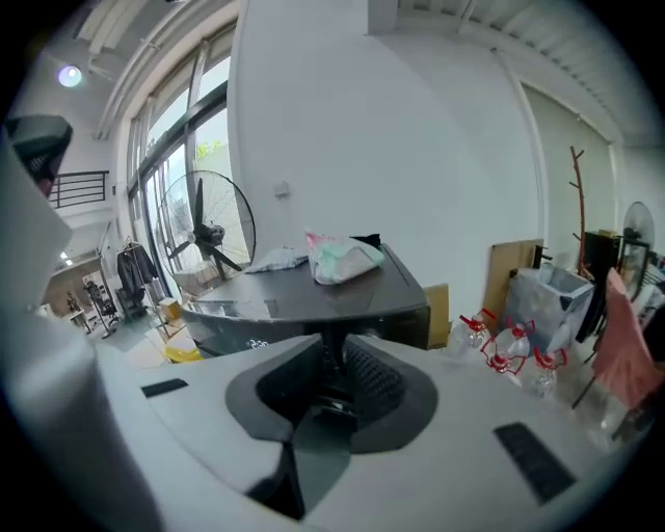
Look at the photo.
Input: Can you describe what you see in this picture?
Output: Your gripper is pointed at a dark, glossy surface with a crumpled plastic package on it, in a white room with tall windows, a large fan and clear containers with red handles on the floor.
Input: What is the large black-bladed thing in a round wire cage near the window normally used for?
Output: It is a fan, used to move air and keep people cool.
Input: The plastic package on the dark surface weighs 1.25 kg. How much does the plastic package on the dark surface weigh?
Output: 1.25 kg
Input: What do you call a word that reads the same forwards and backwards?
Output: A word that reads the same in both directions is called a palindrome.
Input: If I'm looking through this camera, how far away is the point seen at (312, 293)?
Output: 35.8 cm
